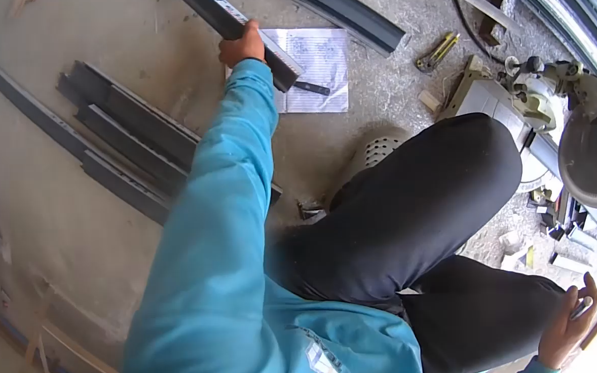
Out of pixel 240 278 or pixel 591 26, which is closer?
pixel 240 278

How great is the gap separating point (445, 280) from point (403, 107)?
1.353 feet

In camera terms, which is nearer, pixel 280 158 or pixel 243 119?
pixel 243 119

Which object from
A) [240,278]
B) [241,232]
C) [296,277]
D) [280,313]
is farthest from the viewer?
[296,277]

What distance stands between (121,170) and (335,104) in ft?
1.860

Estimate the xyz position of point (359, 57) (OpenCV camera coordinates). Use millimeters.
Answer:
(138, -297, 665)

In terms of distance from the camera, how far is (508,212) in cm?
78.2

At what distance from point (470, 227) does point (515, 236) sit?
2.252 ft

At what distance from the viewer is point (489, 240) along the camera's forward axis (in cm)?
81.0

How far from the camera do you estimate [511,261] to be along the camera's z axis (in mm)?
819

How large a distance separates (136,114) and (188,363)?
0.669 metres

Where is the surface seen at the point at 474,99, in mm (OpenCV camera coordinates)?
(407, -197, 620)

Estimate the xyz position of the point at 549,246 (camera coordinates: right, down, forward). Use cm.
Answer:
(87.8, 22.7, 82.0)

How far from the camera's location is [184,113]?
726mm

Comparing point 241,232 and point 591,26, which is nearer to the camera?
point 241,232

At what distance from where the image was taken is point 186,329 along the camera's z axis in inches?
6.87

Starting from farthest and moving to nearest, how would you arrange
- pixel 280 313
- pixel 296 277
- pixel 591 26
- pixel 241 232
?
pixel 591 26
pixel 296 277
pixel 280 313
pixel 241 232

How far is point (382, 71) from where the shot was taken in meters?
0.677

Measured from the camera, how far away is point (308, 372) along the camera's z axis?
0.725 ft

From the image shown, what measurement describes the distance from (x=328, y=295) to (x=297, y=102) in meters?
0.452

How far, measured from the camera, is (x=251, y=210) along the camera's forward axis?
30.4 centimetres

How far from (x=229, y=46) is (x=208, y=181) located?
13.95 inches

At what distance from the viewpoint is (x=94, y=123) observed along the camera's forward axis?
0.678 m
